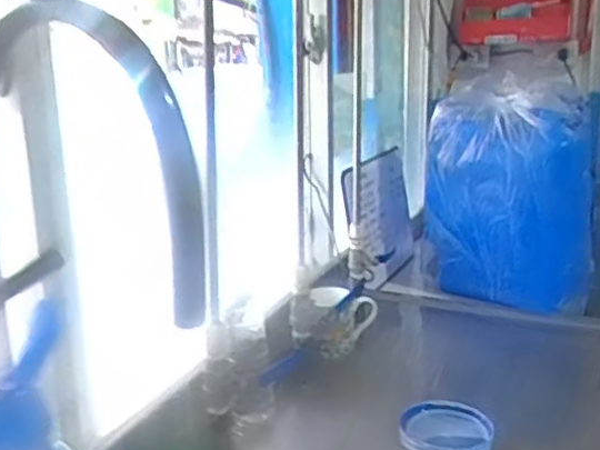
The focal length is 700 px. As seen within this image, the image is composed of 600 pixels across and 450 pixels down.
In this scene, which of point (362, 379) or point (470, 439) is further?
point (362, 379)

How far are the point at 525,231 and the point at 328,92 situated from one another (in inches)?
18.77

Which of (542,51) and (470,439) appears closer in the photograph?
(470,439)

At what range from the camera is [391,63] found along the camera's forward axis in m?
1.692

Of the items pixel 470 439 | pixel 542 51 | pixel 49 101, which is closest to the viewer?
pixel 49 101

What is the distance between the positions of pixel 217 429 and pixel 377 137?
96.1 centimetres

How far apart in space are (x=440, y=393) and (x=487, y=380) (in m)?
0.089

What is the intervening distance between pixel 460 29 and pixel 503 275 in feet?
2.877

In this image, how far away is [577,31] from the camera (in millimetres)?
1986

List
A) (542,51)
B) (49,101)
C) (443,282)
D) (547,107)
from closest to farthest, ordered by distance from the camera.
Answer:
(49,101) → (547,107) → (443,282) → (542,51)

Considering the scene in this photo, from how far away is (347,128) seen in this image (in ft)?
4.685

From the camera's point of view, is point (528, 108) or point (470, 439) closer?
point (470, 439)

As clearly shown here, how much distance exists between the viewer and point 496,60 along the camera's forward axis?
6.595 ft

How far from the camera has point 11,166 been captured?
73.3 centimetres

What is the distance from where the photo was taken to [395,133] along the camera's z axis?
170.7 centimetres

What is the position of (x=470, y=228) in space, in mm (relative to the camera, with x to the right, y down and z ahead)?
(356, 7, 1445)

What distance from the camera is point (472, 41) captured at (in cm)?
200.2

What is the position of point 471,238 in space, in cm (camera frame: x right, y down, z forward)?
(35.9, 2.8, 145.0)

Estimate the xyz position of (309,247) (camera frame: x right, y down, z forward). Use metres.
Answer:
(0.019, 0.044, 1.369)

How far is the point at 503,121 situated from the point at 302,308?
634 mm

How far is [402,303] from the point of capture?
140.5 centimetres

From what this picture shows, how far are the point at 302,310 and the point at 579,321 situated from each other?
554 mm

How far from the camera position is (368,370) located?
4.491 ft
